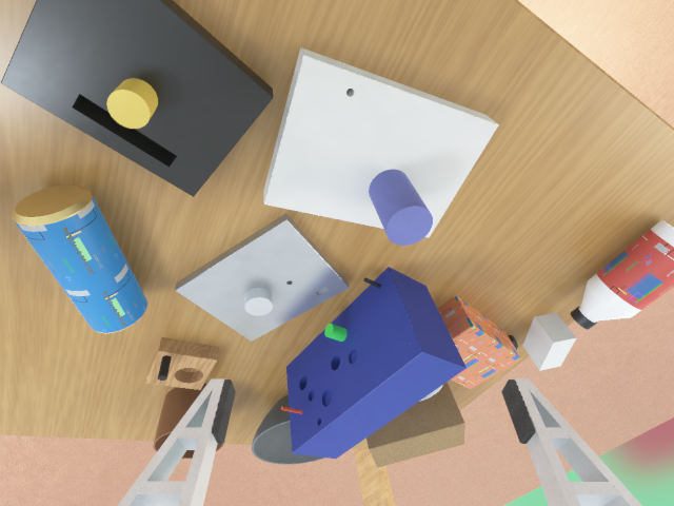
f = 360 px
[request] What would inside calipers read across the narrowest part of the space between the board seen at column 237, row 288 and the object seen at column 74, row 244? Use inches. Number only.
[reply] 1.1
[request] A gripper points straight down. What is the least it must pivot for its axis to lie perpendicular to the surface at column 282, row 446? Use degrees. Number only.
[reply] 61
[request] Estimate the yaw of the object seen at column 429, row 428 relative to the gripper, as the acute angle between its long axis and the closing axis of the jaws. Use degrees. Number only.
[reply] 13
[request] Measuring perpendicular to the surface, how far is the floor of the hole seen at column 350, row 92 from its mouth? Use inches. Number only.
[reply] 0.5
